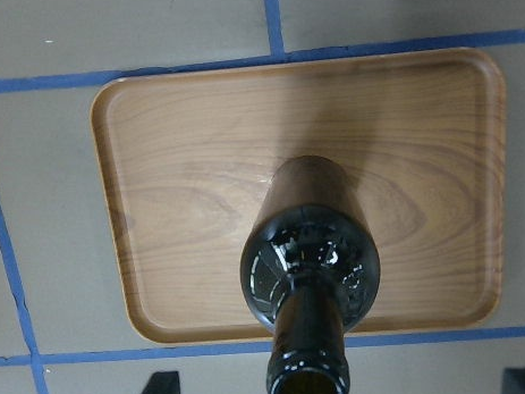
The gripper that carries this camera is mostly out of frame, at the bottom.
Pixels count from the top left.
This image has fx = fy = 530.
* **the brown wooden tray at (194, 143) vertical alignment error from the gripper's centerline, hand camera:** Up: 6.8 centimeters
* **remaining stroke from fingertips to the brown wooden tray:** 25.8 centimeters
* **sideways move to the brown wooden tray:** Left: 9.4 centimeters
